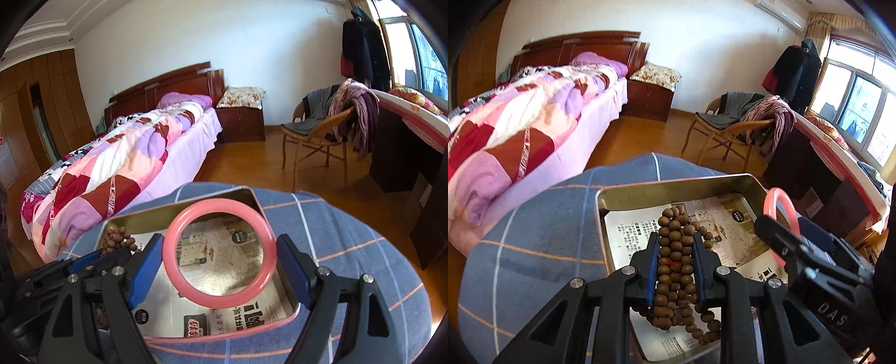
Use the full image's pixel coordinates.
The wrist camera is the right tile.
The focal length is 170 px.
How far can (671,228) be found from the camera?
11.8 centimetres

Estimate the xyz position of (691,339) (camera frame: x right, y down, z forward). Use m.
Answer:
(0.014, 0.120, 0.103)

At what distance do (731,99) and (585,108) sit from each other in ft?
3.523

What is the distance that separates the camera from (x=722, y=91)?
197.9 cm

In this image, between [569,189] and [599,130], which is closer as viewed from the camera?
[569,189]

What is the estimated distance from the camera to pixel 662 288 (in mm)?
92

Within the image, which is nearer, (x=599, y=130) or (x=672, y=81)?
(x=599, y=130)

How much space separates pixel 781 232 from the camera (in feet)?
0.328

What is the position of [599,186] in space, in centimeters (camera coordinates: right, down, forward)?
(-8.8, -0.7, 19.3)

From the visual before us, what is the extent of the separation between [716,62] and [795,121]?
1466 mm

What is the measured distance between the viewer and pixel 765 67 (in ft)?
5.460

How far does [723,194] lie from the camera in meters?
0.234

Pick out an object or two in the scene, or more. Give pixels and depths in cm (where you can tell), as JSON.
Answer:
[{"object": "bangle", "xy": [781, 196]}, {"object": "blue checked cloth", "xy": [540, 240], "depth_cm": 12.7}, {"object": "open metal tin", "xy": [672, 190], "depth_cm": 18.4}]

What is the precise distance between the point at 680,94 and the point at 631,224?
2278 mm

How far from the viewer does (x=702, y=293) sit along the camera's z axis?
66 mm

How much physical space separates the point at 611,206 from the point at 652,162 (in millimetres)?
114

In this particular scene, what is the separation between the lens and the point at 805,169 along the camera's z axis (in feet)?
3.830

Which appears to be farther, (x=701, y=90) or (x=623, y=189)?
(x=701, y=90)
